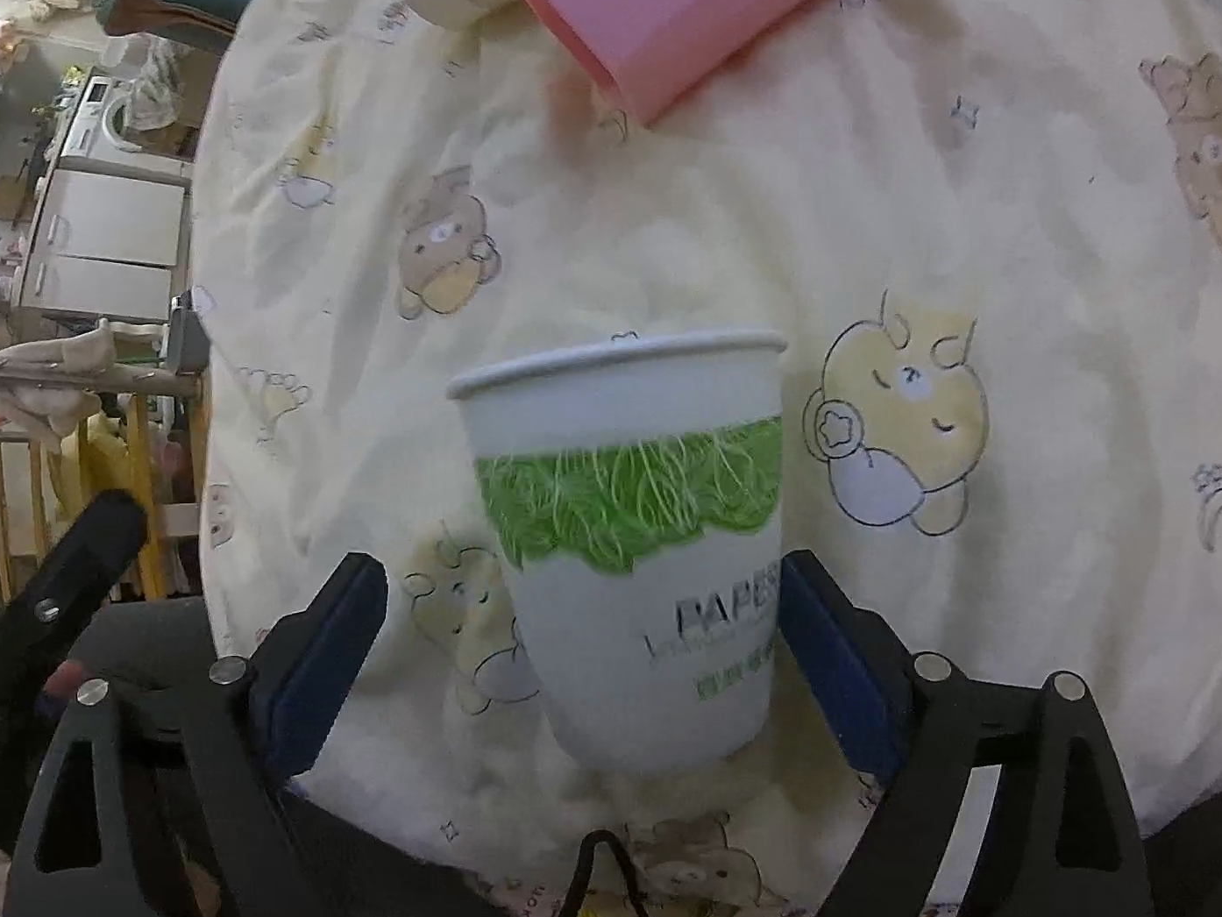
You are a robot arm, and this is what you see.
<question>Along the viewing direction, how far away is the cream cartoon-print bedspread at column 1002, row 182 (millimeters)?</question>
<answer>about 97 mm</answer>
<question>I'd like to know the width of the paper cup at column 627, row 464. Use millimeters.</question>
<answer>about 52 mm</answer>
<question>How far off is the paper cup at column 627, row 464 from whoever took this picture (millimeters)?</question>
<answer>about 82 mm</answer>
